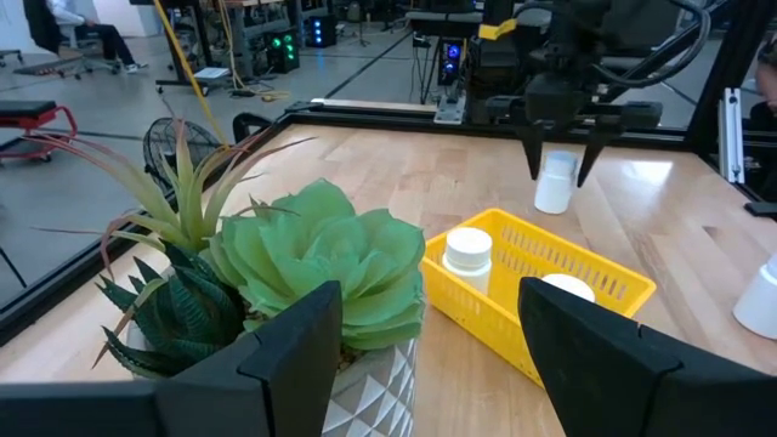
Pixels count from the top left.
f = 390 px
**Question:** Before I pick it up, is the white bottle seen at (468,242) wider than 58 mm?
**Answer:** no

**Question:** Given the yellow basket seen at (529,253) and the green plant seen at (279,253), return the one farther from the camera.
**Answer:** yellow basket

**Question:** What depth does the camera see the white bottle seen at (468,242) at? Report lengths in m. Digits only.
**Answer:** 0.311

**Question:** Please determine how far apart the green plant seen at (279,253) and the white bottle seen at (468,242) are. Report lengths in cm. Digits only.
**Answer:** 18.3

